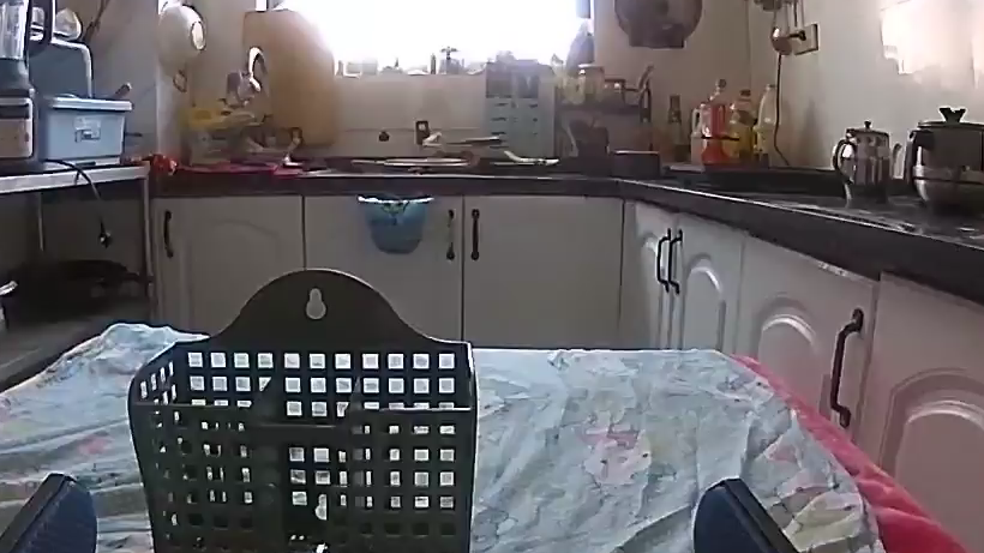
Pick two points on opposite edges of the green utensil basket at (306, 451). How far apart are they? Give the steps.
Physical size ~ 17.3 cm
Edge pixels: (131, 424), (476, 443)
Size in the image = sqrt((476 - 131)**2 + (443 - 424)**2) = 346 px
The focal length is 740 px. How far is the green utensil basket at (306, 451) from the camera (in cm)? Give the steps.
Distance from the camera = focal length * physical size / size in the image = 740 * 17.3 / 346 = 37.0 cm
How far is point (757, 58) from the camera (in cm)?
209.9
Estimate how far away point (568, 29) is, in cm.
233.7
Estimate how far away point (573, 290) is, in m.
1.849
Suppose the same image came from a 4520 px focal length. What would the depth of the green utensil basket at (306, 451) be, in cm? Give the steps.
Distance from the camera = focal length * physical size / size in the image = 4520 * 17.3 / 346 = 226.0 cm
